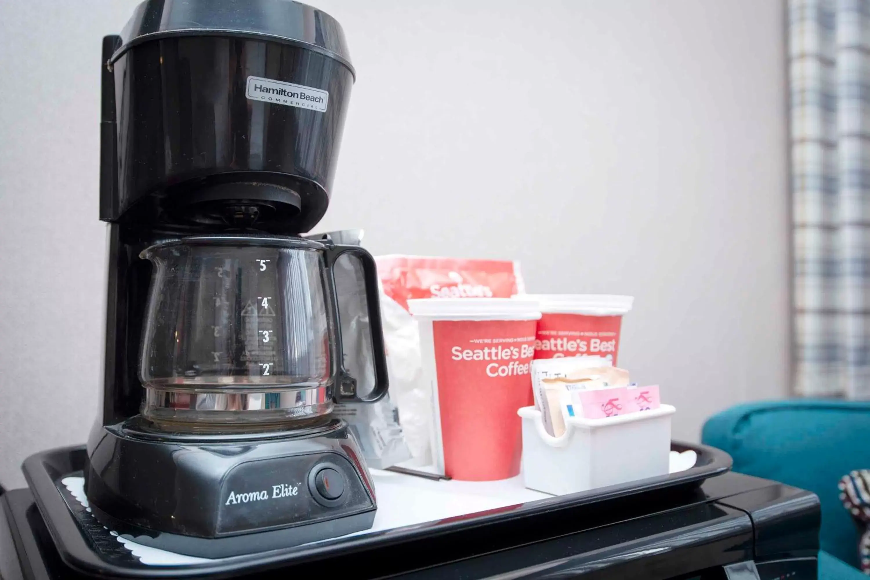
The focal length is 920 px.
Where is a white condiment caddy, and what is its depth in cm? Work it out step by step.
Pixel: (595, 449)
Edges: (522, 460), (670, 439)
Size in pixels = √((670 - 522)² + (460 - 439)²) = 149 px
True size ≈ 9.8 cm
Distance from the camera = focal length · true size / size in pixels = 920 · 9.8 / 149 = 60.5 cm
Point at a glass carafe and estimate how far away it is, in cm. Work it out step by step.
Pixel: (249, 329)
Edges: (143, 340), (379, 319)
Size in pixels = √((379 - 143)² + (340 - 319)²) = 237 px
True size ≈ 14.0 cm
Distance from the camera = focal length · true size / size in pixels = 920 · 14.0 / 237 = 54.3 cm
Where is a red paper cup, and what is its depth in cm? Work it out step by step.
Pixel: (478, 380)
Edges: (474, 298), (479, 479)
Size in pixels = √((479 - 474)² + (479 - 298)²) = 181 px
True size ≈ 12.7 cm
Distance from the camera = focal length · true size / size in pixels = 920 · 12.7 / 181 = 64.6 cm
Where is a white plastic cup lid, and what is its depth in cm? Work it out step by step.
Pixel: (474, 308)
Edges: (408, 307), (540, 312)
Size in pixels = √((540 - 408)² + (312 - 307)²) = 132 px
True size ≈ 9.1 cm
Distance from the camera = focal length · true size / size in pixels = 920 · 9.1 / 132 = 63.4 cm
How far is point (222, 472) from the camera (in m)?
0.48
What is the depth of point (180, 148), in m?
0.52
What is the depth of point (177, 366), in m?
0.54
